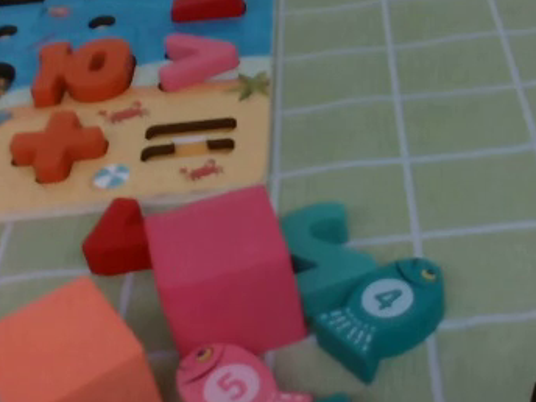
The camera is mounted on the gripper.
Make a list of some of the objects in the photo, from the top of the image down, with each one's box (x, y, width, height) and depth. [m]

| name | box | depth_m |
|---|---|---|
| orange plus sign | [9, 111, 99, 73] | 0.339 |
| red cube | [146, 185, 159, 170] | 0.255 |
| teal fish toy | [313, 257, 131, 126] | 0.267 |
| pink number seven | [217, 372, 29, 28] | 0.250 |

